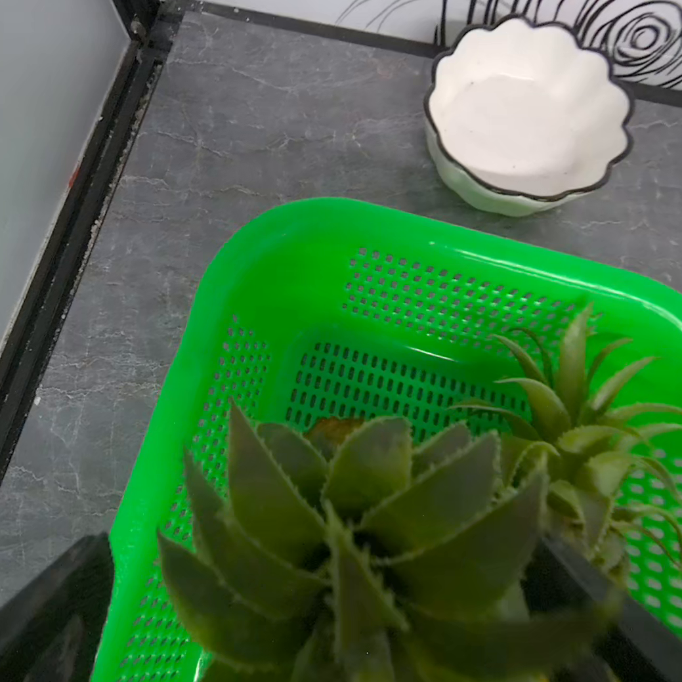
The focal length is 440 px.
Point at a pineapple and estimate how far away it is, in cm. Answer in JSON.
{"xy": [578, 433], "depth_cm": 19.3}
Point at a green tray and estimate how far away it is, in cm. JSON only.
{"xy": [350, 304], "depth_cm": 27.1}
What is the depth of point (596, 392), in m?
0.21
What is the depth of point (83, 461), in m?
0.28
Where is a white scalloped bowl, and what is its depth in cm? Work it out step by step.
Position in the image: (526, 107)
Edge pixels: (428, 150), (611, 77)
Size in pixels = sqrt((611 - 428)**2 + (150 - 77)**2) = 197 px
True size ~ 14.3 cm
Distance from the camera = focal length * true size / size in pixels = 440 * 14.3 / 197 = 31.9 cm
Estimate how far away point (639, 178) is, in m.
0.34
